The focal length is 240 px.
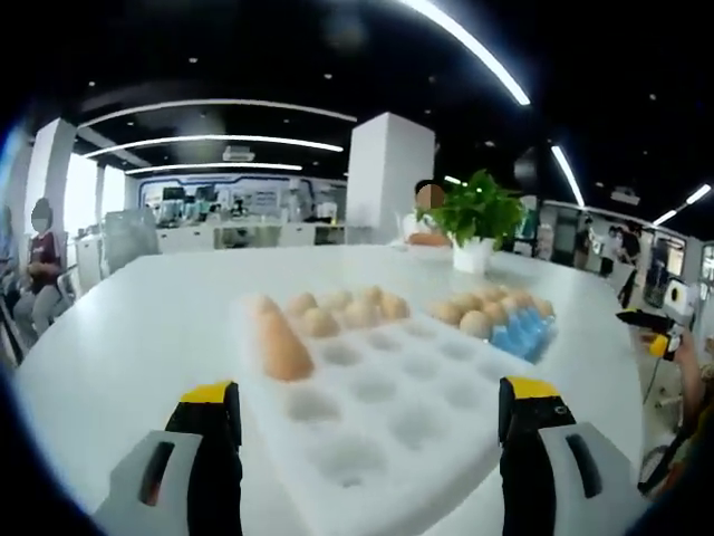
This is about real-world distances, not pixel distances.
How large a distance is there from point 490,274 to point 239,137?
16.216 feet

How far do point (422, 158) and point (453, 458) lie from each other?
3981 millimetres

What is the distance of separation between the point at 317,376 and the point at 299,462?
7.9 cm

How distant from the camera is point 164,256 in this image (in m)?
0.679

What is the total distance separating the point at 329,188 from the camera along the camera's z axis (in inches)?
229.16

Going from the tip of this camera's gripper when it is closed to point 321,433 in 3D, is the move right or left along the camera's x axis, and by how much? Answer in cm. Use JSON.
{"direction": "left", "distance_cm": 2.5}

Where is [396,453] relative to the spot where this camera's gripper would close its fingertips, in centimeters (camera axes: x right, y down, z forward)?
(2.2, 6.2, -0.9)

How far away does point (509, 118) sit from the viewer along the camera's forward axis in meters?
2.525

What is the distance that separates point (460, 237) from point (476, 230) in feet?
0.198

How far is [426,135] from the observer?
3.370 meters

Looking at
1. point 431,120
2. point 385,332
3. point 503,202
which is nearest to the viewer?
point 385,332

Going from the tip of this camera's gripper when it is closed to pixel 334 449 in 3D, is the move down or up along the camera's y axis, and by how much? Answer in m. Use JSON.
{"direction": "down", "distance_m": 0.058}

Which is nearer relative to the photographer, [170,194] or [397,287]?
[397,287]

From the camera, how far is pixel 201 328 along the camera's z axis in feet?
0.890

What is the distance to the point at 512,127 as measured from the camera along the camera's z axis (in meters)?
2.726

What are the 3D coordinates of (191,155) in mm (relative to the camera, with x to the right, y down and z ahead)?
(-4018, -2718, 3888)

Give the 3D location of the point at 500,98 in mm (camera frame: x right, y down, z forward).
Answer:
(1813, -2327, 2126)

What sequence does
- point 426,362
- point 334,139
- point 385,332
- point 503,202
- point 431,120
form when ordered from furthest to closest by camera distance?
point 334,139 > point 431,120 > point 503,202 > point 385,332 > point 426,362

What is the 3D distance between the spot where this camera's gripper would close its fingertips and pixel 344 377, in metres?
0.070

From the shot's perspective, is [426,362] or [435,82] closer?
[426,362]

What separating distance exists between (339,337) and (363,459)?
14.0 cm

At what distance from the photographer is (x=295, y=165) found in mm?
5361

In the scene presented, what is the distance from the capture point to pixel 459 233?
71.3cm

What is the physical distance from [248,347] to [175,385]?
95 mm

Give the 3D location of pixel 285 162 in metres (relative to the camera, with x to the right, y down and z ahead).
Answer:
(-1.980, -2.748, 5.200)

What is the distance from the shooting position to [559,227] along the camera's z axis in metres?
4.591

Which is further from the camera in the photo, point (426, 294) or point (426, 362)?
point (426, 294)
